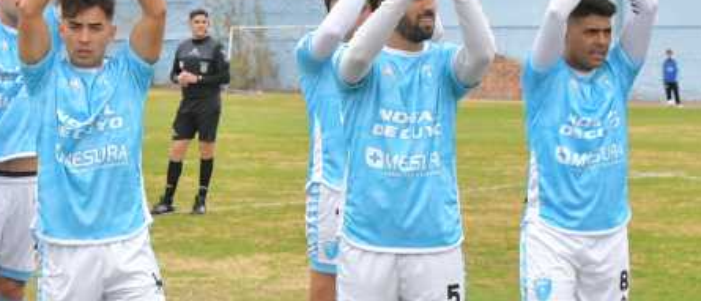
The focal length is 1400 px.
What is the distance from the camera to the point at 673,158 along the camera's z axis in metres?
25.5

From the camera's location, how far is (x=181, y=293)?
1140 centimetres

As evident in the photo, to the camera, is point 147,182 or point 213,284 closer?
point 213,284

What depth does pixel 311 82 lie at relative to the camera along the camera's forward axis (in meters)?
7.48

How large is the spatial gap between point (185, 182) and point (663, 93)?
39715mm

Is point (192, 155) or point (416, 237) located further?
point (192, 155)

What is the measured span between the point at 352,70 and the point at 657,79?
53.0m

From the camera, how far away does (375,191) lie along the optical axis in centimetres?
595

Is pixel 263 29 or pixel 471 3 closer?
pixel 471 3

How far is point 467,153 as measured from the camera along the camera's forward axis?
84.7 feet

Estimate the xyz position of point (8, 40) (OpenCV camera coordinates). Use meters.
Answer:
(-1.94, -0.62, 7.87)

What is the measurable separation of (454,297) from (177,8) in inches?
2474

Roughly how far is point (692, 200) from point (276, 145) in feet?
35.9

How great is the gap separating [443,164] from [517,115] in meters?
34.8

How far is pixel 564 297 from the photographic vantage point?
6534 millimetres

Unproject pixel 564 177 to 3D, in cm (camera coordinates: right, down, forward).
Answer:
(101, 13, 663)

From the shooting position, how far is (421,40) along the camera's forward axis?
6.09 meters

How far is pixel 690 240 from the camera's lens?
49.0 ft

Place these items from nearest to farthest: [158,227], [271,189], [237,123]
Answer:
[158,227]
[271,189]
[237,123]

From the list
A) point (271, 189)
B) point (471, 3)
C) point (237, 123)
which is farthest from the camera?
point (237, 123)

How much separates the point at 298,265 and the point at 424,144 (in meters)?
7.13

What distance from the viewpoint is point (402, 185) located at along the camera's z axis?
5940 millimetres

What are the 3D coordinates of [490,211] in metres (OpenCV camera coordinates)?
(1.70, 0.75, 17.13)
